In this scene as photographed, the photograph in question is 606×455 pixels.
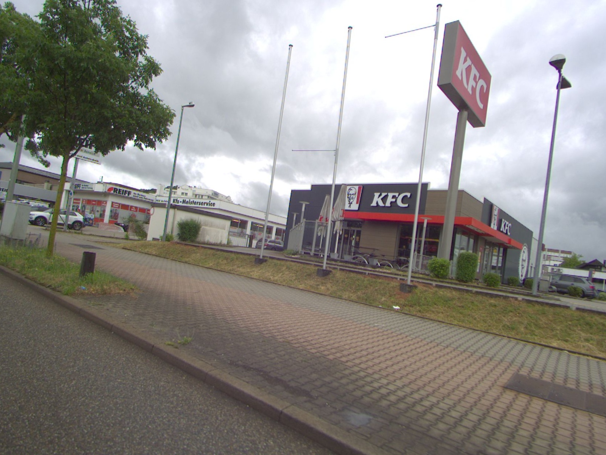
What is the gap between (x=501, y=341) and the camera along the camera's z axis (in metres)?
7.62

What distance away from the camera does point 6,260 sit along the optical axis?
8.70m

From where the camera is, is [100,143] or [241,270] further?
[241,270]

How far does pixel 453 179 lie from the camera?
20229mm

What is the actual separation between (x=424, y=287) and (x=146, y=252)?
42.1ft

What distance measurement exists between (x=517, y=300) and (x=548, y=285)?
20299mm

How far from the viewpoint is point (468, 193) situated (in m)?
23.6

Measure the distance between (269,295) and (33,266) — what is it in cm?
531

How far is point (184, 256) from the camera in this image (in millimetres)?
16333

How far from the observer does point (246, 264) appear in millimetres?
14536

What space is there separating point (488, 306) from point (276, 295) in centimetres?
546

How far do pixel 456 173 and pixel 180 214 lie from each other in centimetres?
1675

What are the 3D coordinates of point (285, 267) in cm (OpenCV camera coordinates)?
(-64, 142, 1363)

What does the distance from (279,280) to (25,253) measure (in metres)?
7.26

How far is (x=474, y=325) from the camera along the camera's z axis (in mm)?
8868

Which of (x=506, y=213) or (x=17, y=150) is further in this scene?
(x=506, y=213)

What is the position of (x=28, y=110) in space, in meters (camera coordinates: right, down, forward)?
(-6.43, -2.64, 8.73)

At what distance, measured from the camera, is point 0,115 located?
15246mm

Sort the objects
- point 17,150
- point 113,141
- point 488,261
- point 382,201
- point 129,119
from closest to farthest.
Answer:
point 129,119, point 113,141, point 17,150, point 382,201, point 488,261

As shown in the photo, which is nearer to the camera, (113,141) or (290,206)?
(113,141)

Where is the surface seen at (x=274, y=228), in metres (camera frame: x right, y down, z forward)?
(-3.69, 0.10, 47.20)

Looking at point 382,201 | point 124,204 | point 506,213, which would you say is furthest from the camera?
point 124,204

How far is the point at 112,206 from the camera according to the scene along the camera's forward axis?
41948 millimetres
